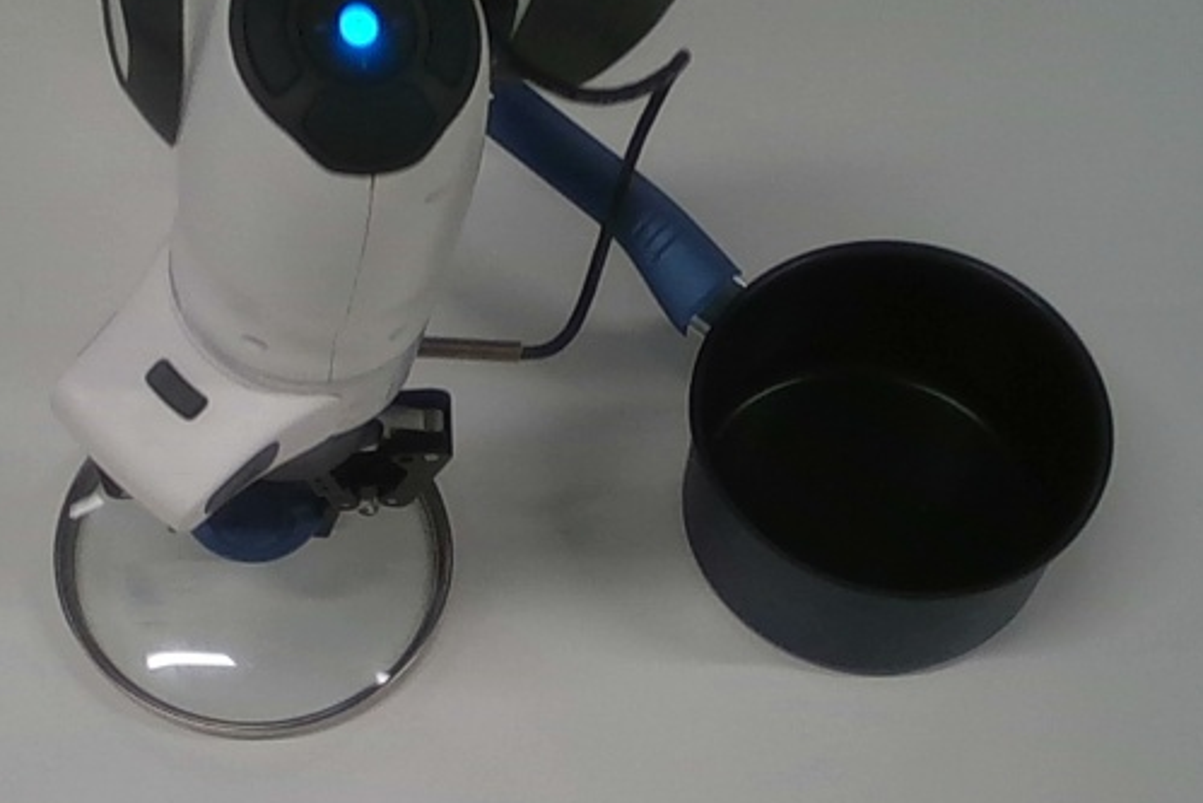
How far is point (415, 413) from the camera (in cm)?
81.9
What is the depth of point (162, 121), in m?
0.649
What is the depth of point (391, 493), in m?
0.856
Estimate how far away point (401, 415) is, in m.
0.816
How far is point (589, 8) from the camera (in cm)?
65.6
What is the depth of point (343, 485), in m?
0.844
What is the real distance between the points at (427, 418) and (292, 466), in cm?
7.7
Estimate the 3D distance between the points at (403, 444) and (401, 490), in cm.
3.3
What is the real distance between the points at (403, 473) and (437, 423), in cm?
2.9
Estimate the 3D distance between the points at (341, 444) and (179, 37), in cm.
17.9
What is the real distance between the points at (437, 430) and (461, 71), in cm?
25.4
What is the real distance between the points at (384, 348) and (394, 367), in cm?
2.4
